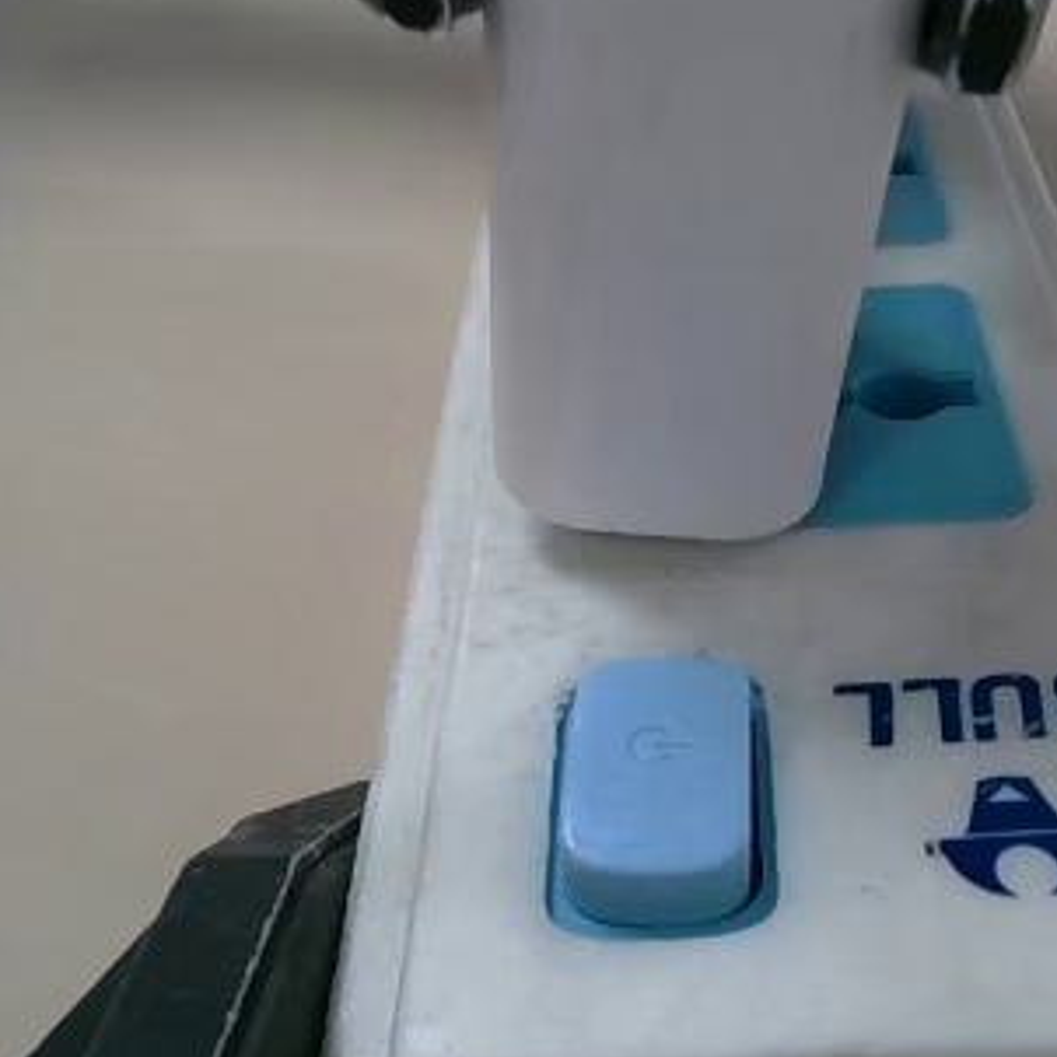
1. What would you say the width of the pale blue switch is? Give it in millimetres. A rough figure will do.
11 mm
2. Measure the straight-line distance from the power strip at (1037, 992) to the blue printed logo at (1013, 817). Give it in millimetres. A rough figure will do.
12 mm
